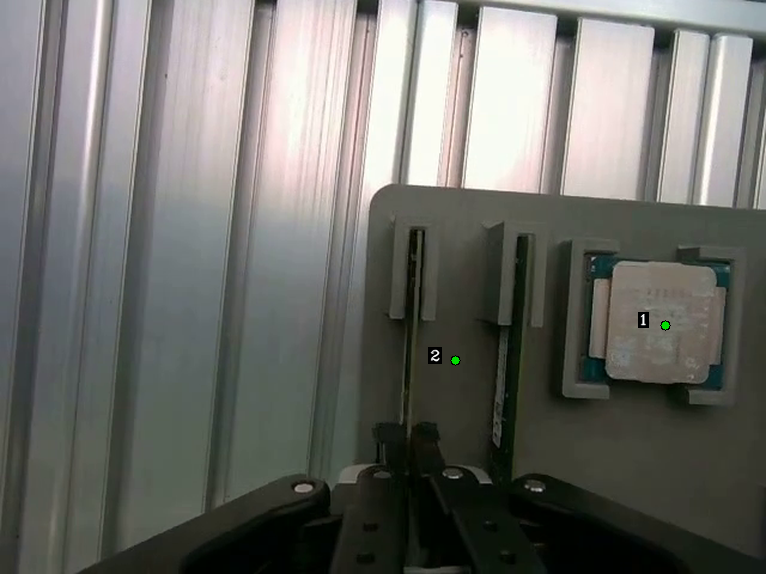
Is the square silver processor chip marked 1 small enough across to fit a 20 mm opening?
no
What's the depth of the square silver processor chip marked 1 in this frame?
Estimated at 167 mm.
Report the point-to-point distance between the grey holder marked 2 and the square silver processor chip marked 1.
Roughly 75 mm.
